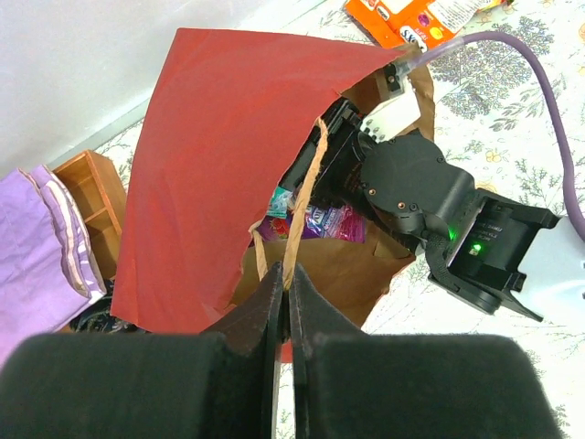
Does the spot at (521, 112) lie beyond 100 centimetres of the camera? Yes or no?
No.
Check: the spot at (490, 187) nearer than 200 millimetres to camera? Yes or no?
No.
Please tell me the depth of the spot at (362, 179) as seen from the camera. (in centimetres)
24.1 centimetres.
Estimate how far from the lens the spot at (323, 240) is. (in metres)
0.394 metres.
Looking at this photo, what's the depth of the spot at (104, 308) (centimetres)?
39.5 centimetres.
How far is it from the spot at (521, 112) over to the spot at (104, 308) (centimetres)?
53.4 centimetres.
